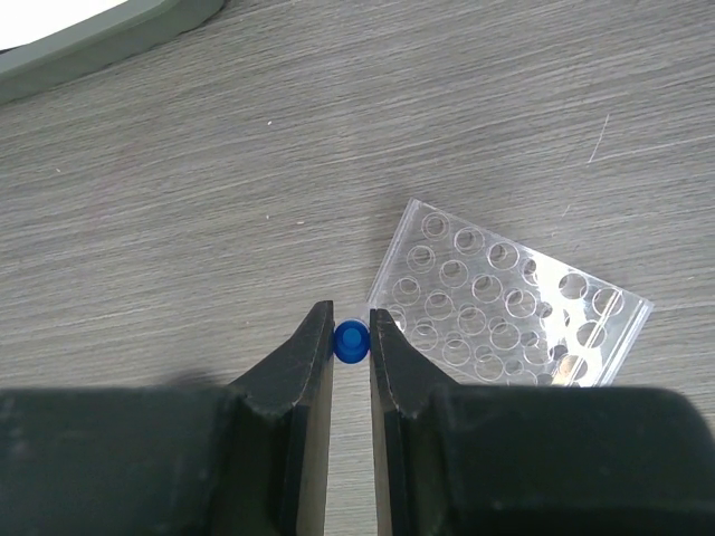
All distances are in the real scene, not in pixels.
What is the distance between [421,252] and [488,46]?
123 millimetres

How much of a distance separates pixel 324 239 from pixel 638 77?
196mm

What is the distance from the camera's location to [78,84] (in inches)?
11.28

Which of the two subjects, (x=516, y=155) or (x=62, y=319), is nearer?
(x=516, y=155)

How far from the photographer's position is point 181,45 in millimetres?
273

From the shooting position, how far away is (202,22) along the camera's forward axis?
26.8 centimetres

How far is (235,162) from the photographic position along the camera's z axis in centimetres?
27.5

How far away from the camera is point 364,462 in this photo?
0.283 m

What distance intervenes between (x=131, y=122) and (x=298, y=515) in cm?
28.6

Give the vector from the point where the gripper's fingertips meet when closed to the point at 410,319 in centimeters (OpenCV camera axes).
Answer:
(3.4, 1.4, 11.9)

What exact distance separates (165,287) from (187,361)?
0.052 metres

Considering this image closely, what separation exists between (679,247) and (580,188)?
6.3 centimetres

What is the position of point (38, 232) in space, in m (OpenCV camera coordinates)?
(-0.225, -0.024, 0.303)

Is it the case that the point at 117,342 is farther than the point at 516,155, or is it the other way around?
the point at 117,342

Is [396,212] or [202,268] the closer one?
[396,212]

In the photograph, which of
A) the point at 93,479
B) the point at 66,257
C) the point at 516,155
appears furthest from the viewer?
the point at 66,257

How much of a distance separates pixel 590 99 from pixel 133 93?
278 millimetres

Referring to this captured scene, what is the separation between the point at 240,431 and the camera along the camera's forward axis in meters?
0.044

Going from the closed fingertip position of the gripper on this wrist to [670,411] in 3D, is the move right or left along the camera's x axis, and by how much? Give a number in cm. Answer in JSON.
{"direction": "right", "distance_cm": 2.7}

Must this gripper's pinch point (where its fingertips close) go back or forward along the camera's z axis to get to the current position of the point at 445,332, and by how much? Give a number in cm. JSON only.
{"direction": "forward", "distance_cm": 11.6}

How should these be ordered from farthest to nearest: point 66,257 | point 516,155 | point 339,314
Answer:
1. point 66,257
2. point 339,314
3. point 516,155

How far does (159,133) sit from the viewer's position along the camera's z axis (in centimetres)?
28.1

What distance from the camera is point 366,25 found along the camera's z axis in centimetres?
25.4

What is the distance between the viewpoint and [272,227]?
0.276 m

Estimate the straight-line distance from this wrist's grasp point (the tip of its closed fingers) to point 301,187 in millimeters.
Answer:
142

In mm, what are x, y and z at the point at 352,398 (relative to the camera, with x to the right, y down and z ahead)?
(-4, 84, 280)

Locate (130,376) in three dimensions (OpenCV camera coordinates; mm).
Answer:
(-160, 77, 304)
